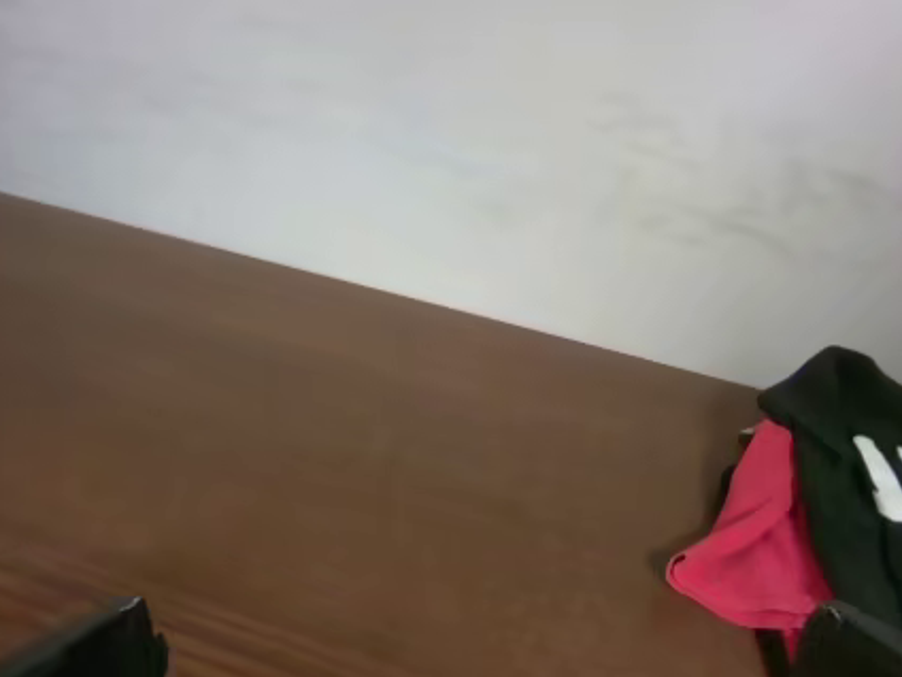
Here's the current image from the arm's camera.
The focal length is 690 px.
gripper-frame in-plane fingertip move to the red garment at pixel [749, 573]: Right by 14.5 centimeters and down by 17.6 centimeters
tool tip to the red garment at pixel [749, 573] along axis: 22.2 centimeters
